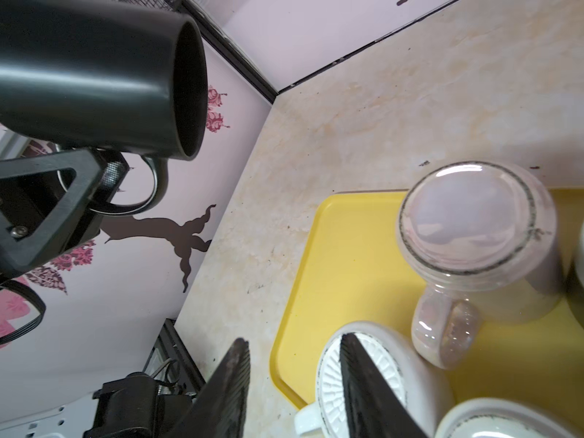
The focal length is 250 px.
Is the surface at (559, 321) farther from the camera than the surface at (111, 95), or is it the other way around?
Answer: The surface at (559, 321).
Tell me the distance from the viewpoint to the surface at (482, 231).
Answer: ~14.0 cm.
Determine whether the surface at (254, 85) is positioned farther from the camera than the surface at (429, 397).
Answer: Yes.
